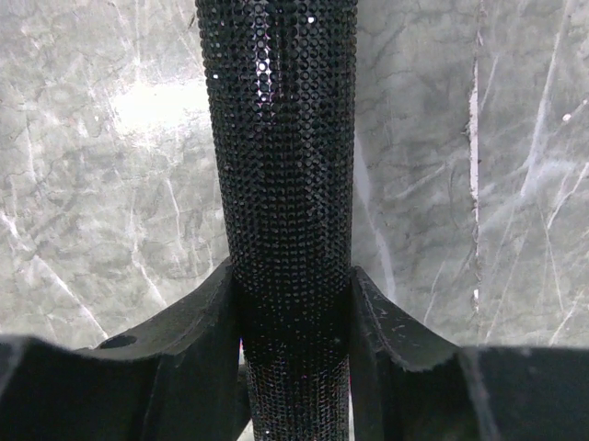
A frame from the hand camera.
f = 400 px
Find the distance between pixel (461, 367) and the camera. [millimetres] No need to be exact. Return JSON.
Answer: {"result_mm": 35}
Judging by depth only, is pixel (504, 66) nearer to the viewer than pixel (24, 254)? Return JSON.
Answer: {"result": true}
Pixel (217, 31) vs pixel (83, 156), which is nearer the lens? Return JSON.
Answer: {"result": "pixel (217, 31)"}
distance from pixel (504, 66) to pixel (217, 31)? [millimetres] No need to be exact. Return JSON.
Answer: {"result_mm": 89}
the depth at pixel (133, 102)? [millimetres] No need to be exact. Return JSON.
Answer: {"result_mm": 132}
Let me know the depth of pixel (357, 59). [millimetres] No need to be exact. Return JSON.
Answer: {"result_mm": 123}
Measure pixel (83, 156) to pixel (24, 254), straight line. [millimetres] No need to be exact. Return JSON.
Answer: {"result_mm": 51}
